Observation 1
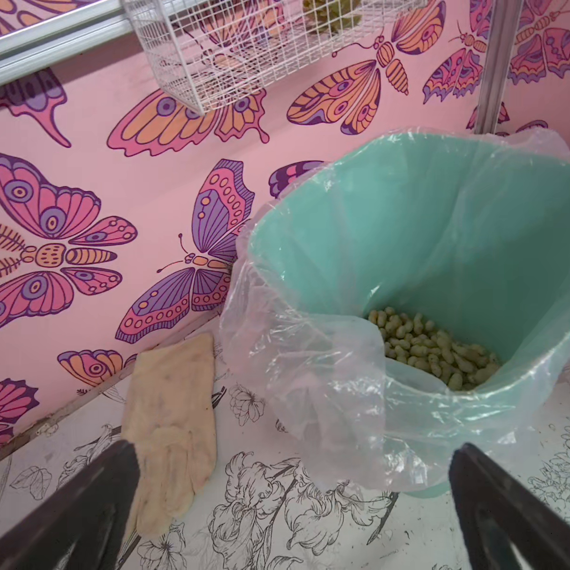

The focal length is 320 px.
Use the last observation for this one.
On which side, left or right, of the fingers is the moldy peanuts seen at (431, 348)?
Right!
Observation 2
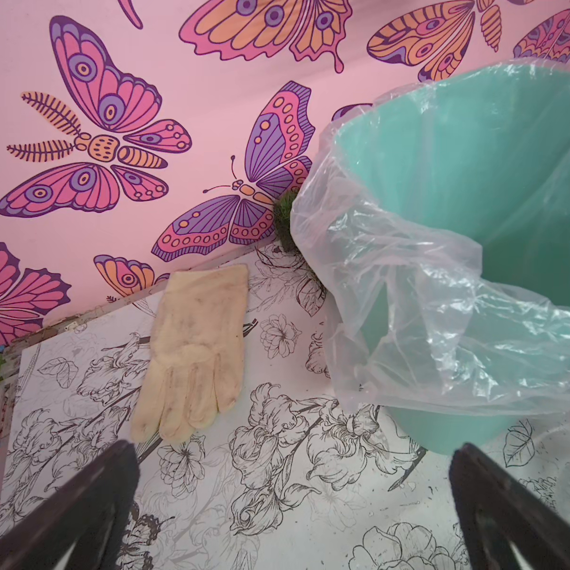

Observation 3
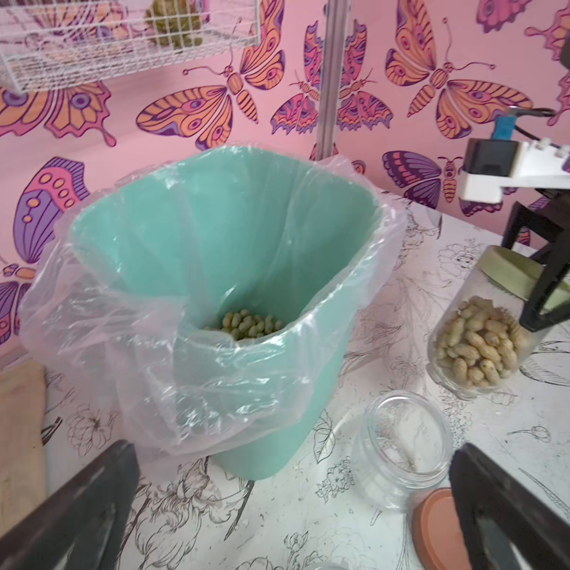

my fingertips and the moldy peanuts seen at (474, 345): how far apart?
About 27.8 cm from the moldy peanuts seen at (474, 345).
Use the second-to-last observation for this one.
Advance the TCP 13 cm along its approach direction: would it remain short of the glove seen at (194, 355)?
yes
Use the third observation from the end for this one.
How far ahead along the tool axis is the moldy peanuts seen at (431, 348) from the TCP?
About 26.5 cm.
